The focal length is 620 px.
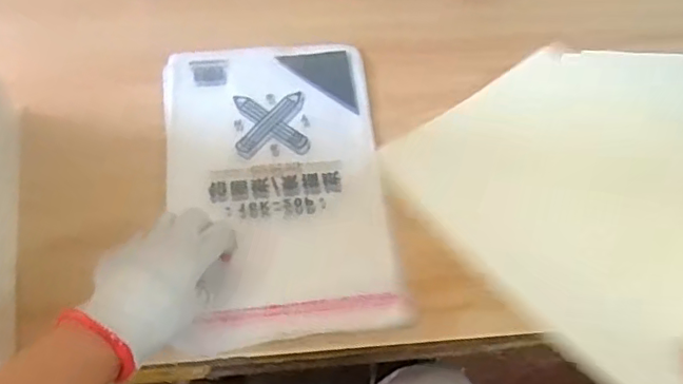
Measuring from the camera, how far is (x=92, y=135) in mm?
636

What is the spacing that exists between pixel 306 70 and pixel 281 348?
292mm

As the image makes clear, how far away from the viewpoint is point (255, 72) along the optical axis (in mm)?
649

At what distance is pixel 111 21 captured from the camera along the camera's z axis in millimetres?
705

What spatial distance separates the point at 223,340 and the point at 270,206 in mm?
131

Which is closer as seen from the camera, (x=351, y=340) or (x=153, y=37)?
(x=351, y=340)

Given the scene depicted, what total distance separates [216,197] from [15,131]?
20.3cm

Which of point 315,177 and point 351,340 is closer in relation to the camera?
point 351,340

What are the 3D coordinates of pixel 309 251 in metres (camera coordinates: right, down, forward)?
(-0.029, 0.054, 0.555)

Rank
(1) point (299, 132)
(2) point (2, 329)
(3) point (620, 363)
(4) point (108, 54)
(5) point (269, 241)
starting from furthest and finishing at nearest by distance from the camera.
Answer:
(4) point (108, 54), (1) point (299, 132), (5) point (269, 241), (2) point (2, 329), (3) point (620, 363)

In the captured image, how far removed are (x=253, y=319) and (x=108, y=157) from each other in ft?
0.809

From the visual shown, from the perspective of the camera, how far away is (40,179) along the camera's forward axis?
1.964ft

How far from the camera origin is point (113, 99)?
0.665 meters

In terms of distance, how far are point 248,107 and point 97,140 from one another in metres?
0.161

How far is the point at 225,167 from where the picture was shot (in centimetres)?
59.2

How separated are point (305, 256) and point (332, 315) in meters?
0.059

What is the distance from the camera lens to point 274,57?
658 millimetres

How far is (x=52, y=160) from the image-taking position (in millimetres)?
608

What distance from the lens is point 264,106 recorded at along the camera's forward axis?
630 millimetres

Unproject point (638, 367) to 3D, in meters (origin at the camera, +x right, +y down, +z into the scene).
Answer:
(0.183, 0.108, 0.379)

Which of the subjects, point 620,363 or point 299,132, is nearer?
point 620,363

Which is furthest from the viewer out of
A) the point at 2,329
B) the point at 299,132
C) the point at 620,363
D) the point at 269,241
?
the point at 299,132

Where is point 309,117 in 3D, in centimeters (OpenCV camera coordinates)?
(-3.3, -7.5, 62.4)
